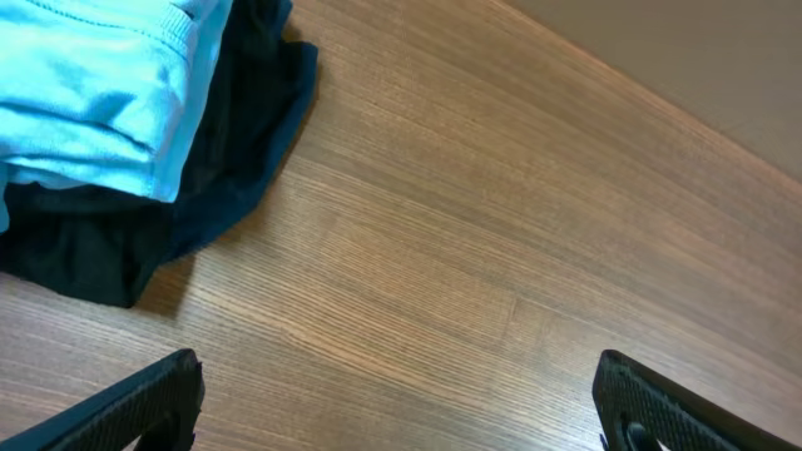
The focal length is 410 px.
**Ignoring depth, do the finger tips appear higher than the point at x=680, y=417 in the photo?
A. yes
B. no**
A.

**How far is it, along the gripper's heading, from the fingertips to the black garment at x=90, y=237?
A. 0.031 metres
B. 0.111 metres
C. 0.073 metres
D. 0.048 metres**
B.

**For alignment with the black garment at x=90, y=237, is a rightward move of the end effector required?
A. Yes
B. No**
B.

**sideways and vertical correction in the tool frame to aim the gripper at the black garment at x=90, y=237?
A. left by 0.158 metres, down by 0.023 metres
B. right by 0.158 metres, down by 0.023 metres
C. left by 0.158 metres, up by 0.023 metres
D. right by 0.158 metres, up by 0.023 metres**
A.

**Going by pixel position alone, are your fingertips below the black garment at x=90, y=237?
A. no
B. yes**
B.

